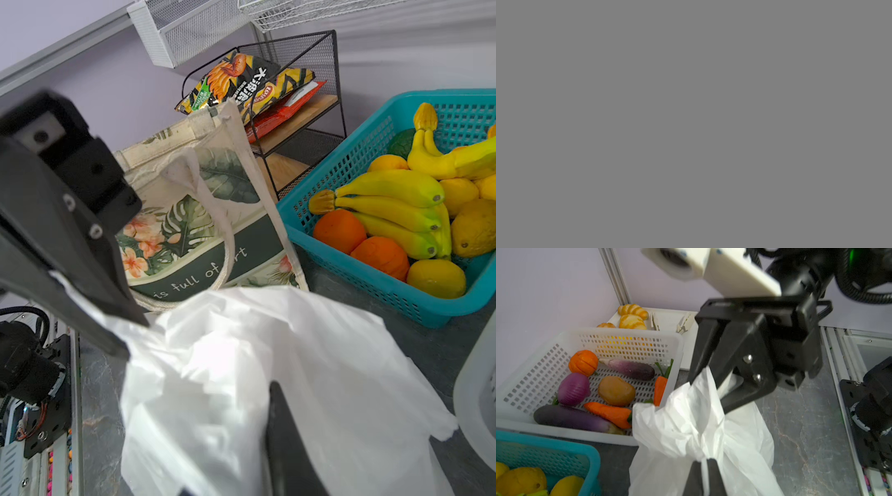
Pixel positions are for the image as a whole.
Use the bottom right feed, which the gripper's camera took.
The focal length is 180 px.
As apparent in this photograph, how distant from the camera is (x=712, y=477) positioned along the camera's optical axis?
0.078 m

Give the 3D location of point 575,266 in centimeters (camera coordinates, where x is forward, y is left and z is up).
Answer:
(53.7, 34.9, 29.0)

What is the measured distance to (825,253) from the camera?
0.143m

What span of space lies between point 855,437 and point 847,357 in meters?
0.242

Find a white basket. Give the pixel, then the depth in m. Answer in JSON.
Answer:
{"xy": [525, 382], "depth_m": 0.410}

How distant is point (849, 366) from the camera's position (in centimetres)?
47.4

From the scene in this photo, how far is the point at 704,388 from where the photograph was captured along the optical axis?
0.392ft

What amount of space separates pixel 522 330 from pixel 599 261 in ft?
1.052

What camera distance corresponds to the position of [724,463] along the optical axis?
0.391 ft

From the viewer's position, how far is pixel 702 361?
13.8 centimetres

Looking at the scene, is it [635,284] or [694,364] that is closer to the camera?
[694,364]

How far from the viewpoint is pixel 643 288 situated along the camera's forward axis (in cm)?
68.1

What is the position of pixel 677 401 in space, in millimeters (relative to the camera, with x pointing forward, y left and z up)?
(115, 10, -17)

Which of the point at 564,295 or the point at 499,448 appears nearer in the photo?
the point at 499,448

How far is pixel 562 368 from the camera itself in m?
0.485

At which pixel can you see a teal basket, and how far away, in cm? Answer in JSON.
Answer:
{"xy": [525, 454], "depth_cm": 32.5}

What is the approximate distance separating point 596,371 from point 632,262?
1.229 ft
